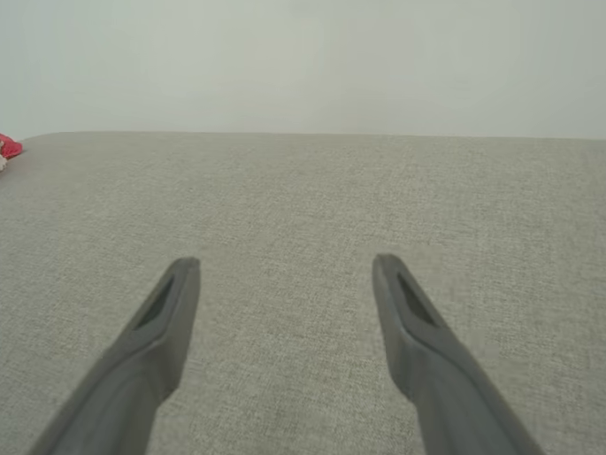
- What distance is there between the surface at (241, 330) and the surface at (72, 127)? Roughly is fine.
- 0.72 m.
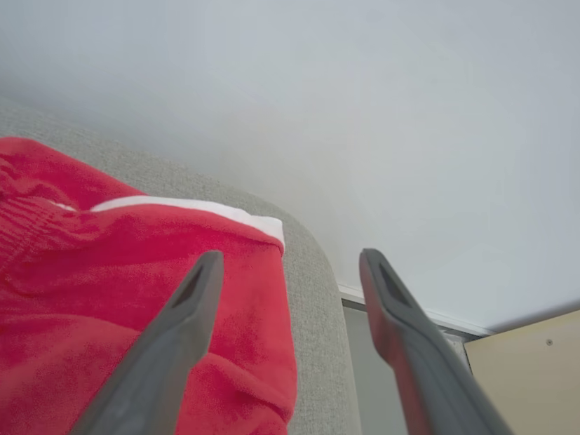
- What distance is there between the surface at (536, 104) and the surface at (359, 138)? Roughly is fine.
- 0.20 m.
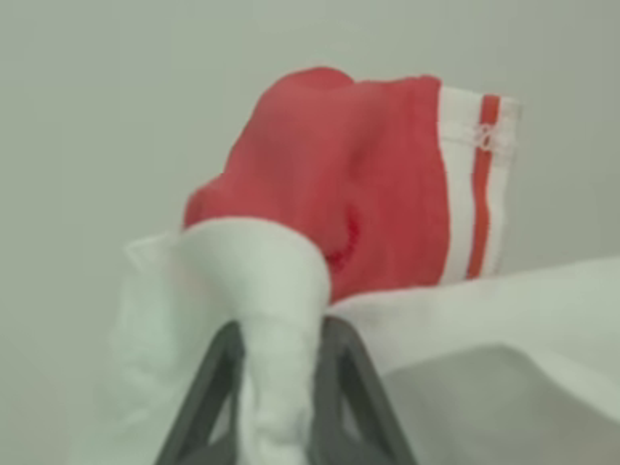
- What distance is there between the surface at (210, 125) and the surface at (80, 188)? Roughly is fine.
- 0.08 m.
